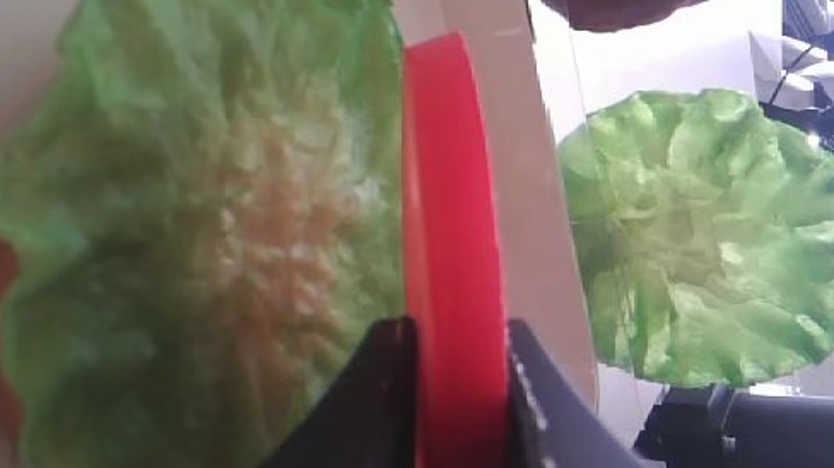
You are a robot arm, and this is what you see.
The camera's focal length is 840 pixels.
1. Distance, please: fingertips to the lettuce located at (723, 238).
20.3 centimeters
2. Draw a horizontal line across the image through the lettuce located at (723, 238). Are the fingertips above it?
no
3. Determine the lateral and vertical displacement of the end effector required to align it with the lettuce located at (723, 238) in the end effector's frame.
right by 9.9 centimeters, down by 6.4 centimeters
